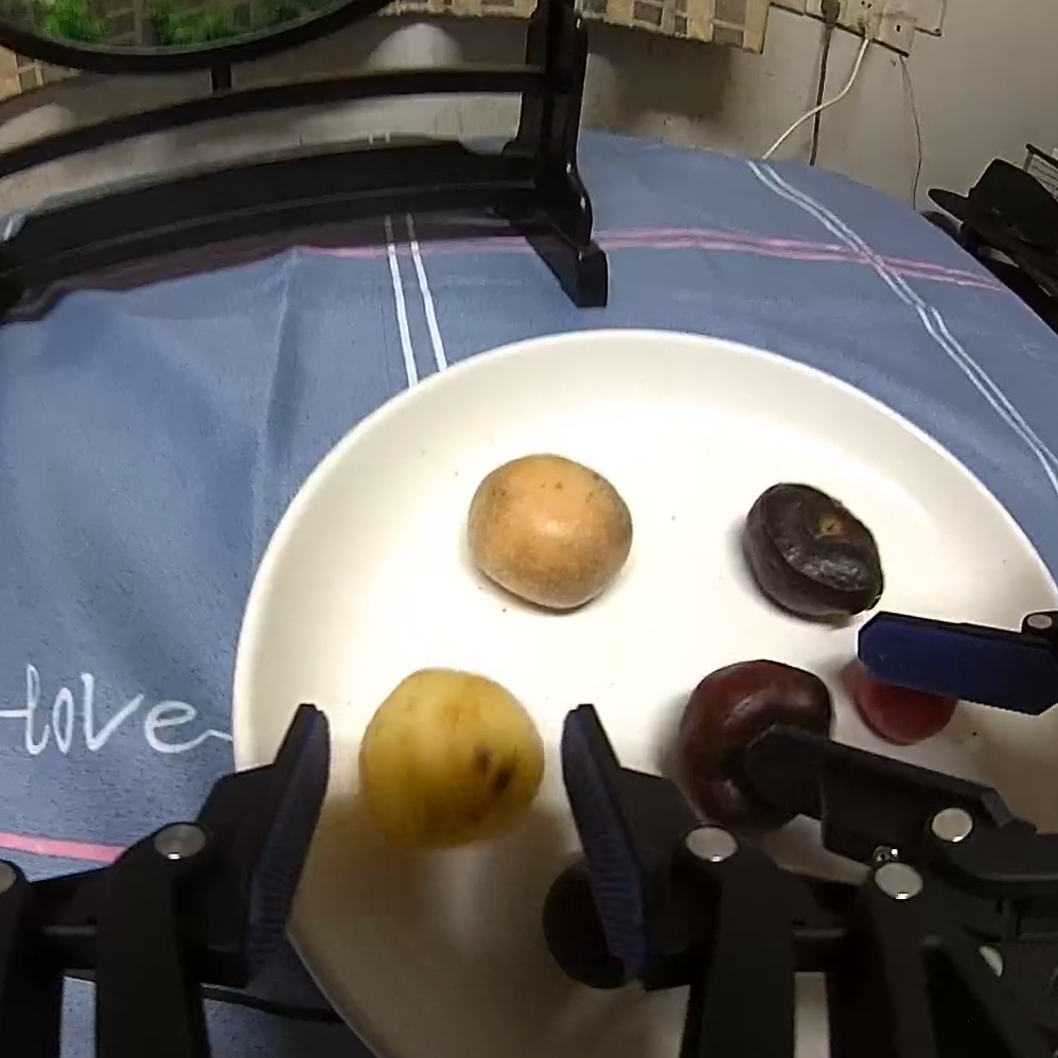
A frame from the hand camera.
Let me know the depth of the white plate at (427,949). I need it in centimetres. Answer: About 11.8 centimetres
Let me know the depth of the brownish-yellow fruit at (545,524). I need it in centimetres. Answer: About 16.6 centimetres
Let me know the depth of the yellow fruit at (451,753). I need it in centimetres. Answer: About 11.9 centimetres
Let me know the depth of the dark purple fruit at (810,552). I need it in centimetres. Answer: About 16.7 centimetres
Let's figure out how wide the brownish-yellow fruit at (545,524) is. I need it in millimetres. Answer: About 44 millimetres
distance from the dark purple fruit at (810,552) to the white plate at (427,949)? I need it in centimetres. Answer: About 14.5 centimetres
